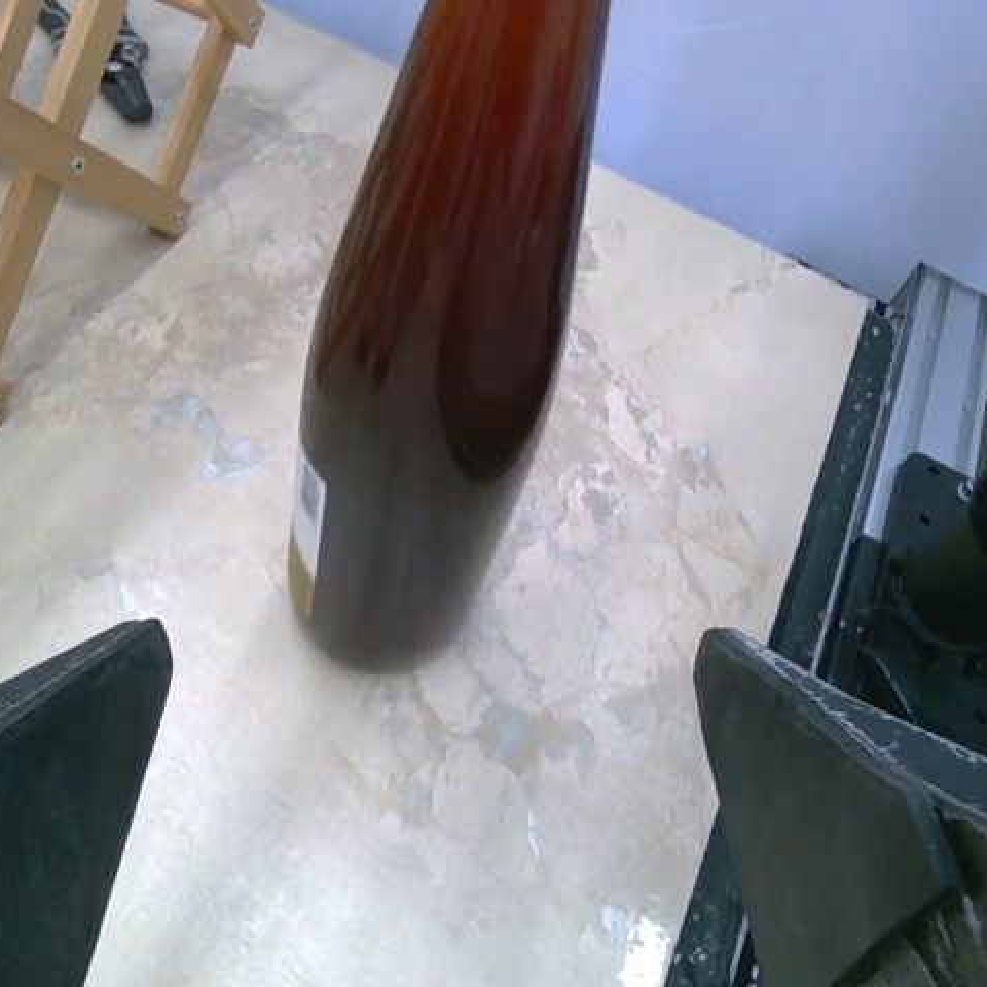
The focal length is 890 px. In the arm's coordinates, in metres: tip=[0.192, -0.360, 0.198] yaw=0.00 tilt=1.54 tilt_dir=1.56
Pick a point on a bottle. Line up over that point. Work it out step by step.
Bottle: at (447, 293)
Spot straight below the gripper: (333, 931)
Offset right in the image ≈ 0.002 m
Offset up in the image ≈ 0.098 m
Image right, in the arm's axes = (cos(yaw), sin(yaw)) = (cos(0.00), sin(0.00)) = (1.000, 0.000)
Image up, in the arm's axes = (-sin(yaw), cos(yaw)) = (0.000, 1.000)
Move = offset right · image right + offset up · image up = 0.002 · (1.000, 0.000) + 0.098 · (0.000, 1.000) = (0.002, 0.098) m
New position = tip + move = (0.192, -0.360) + (0.002, 0.098) = (0.194, -0.262) m
Length of the move = √(0.002² + 0.098²) = 0.098 m
Lined up before the move (within 0.02 m)? 0.098 ≥ 0.02, so no
